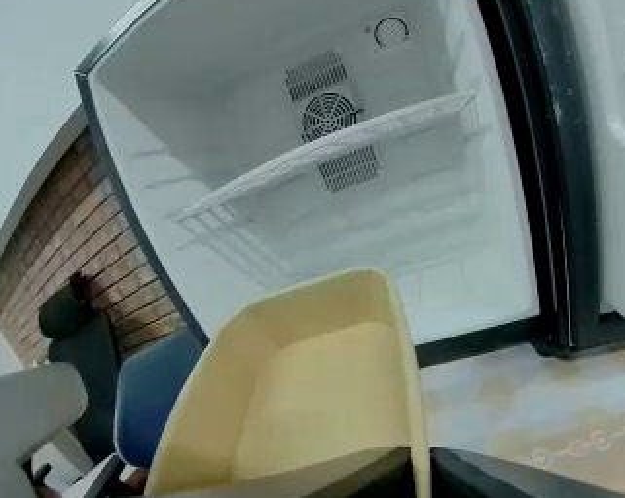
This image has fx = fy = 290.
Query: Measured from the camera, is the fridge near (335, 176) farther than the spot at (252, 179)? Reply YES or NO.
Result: YES.
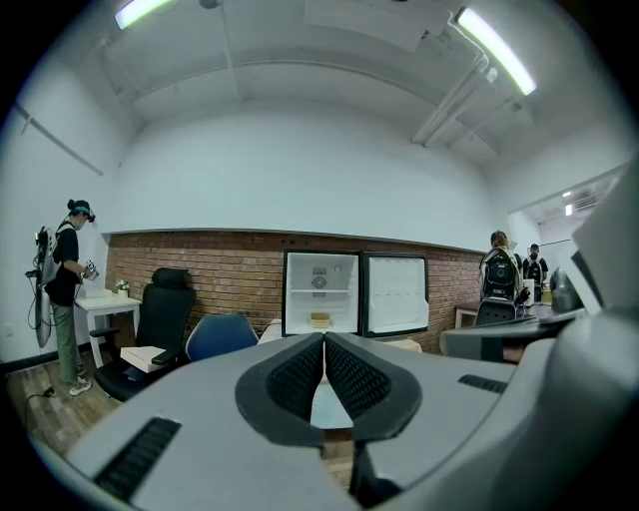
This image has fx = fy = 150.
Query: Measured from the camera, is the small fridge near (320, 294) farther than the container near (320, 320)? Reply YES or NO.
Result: YES.
